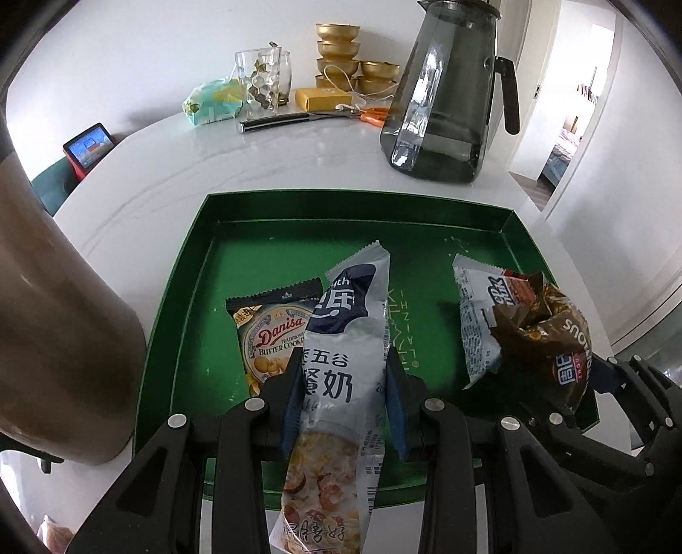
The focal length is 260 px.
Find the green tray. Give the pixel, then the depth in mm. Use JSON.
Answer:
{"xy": [188, 307], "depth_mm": 161}

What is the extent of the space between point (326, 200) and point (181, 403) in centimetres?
18.4

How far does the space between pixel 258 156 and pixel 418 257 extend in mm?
239

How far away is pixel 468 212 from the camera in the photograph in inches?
8.60

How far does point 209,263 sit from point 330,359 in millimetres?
143

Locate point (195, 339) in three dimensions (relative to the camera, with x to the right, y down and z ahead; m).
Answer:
(-0.098, 0.035, 0.153)

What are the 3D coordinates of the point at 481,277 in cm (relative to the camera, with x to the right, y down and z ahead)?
(9.3, -0.7, 15.8)

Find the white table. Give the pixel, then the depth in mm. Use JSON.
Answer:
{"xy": [171, 171], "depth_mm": 277}

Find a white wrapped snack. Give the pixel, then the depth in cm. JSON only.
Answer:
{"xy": [478, 315], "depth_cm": 14.5}

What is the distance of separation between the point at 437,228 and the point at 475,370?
0.14 m

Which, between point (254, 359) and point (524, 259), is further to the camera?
point (524, 259)

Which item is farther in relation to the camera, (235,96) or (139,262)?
(235,96)

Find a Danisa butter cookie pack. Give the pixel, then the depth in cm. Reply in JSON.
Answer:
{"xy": [269, 333], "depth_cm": 13.2}

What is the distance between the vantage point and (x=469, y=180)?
0.945 ft

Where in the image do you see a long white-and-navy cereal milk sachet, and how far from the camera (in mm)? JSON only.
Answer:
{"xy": [341, 362], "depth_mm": 100}

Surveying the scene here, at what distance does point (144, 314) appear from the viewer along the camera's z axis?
16.0 cm

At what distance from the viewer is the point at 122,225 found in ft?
0.70

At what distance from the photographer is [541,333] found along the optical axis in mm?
95

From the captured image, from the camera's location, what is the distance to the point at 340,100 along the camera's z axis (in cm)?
40.3

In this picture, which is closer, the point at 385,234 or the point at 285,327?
the point at 285,327

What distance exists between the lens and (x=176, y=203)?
235mm

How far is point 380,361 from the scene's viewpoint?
0.337ft

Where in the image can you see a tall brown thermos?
(56, 324)
